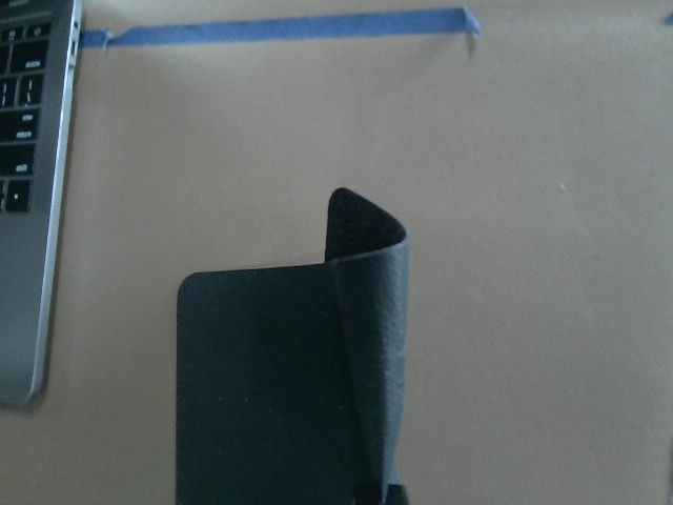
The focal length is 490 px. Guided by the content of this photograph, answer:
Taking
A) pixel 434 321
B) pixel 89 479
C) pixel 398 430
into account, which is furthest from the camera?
pixel 89 479

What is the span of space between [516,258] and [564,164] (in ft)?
0.124

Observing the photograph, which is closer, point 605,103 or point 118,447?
point 605,103

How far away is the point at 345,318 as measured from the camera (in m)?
0.156

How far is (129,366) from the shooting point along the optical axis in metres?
0.228

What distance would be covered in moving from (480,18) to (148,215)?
169mm

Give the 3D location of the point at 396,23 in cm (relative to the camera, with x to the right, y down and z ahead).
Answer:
(2.4, -9.4, 20.1)

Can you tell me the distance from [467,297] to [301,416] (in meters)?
0.076

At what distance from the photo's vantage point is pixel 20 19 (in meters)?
0.261

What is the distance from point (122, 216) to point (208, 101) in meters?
0.070

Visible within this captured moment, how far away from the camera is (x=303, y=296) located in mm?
189

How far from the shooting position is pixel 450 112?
7.51 inches

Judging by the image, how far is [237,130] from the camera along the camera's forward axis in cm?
22.0

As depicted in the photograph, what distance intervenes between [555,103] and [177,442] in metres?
0.199

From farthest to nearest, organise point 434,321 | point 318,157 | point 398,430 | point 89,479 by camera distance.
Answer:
point 89,479, point 318,157, point 434,321, point 398,430

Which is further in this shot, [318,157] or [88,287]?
[88,287]

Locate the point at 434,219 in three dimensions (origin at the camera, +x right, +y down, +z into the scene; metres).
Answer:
(0.038, -0.012, 0.189)

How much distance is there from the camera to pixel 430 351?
0.607 ft

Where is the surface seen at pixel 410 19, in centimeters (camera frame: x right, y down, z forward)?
(3.0, -9.5, 19.9)

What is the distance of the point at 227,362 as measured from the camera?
0.197 meters

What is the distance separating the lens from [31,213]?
0.805 ft

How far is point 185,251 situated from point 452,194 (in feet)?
0.398

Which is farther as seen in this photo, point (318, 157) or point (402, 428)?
point (318, 157)
